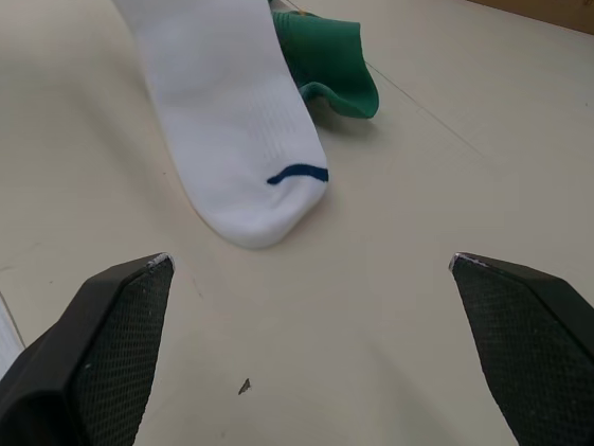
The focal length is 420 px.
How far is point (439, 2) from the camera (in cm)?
46.3
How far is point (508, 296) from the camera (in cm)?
7.9
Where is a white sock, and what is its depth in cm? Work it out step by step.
Position in the image: (249, 157)
Edges: (159, 118), (286, 66)
Span in pixels = √((286 − 159)² + (118 − 66)²) = 137 px
Physical span ≈ 7.7 cm
Distance from the camera = focal length × physical span / span in pixels = 420 × 7.7 / 137 = 23.6 cm
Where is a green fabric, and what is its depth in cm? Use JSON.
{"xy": [321, 48], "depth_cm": 26.1}
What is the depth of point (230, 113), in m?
0.226
